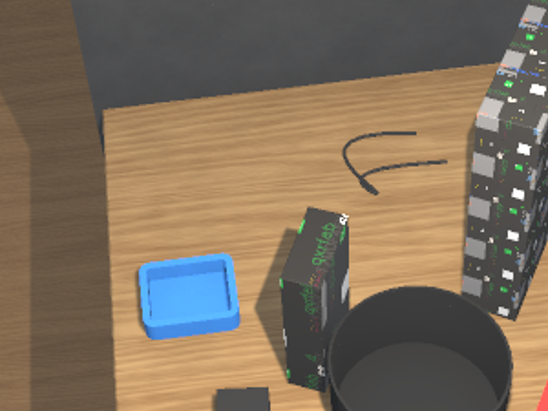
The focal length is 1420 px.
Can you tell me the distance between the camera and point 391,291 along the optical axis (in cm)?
138.3

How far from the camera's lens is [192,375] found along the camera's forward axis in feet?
4.739

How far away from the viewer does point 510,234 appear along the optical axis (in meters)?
1.364

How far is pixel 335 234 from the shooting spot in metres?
1.321

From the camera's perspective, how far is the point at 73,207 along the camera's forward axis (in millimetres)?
2425

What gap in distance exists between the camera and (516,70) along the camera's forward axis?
1285mm

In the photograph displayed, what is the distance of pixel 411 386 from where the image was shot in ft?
4.662

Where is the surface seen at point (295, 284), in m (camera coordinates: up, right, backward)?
(-0.071, 0.019, -1.292)

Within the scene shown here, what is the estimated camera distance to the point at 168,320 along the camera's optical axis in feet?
4.782

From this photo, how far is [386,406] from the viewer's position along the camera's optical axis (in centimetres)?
140.8
